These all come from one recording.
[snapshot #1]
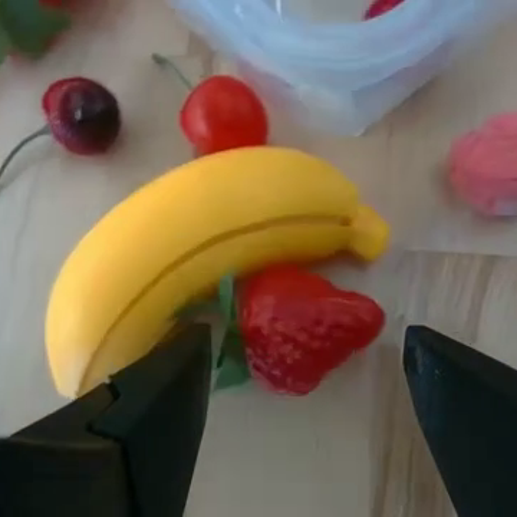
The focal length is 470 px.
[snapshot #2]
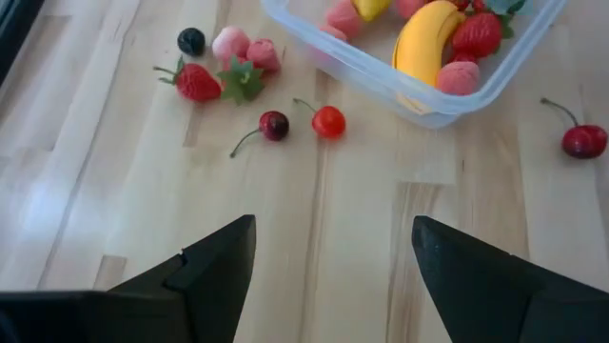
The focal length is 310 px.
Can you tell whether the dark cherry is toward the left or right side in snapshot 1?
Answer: left
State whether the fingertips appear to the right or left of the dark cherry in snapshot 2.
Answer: left
